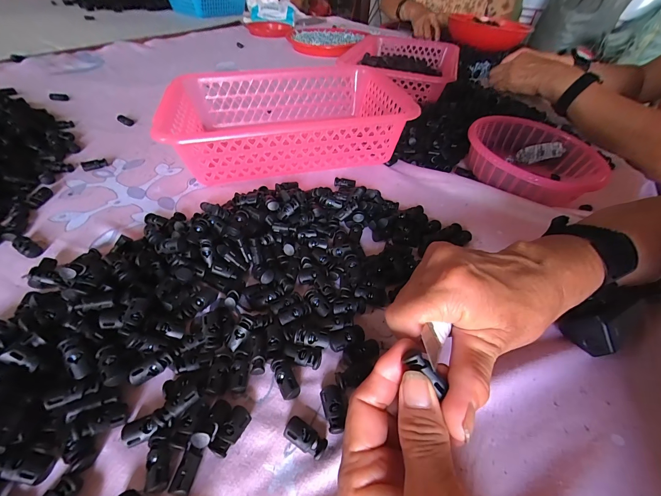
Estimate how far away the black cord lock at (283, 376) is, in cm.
20.7
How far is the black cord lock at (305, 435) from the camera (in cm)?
18.6
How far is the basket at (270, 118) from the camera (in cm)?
41.6
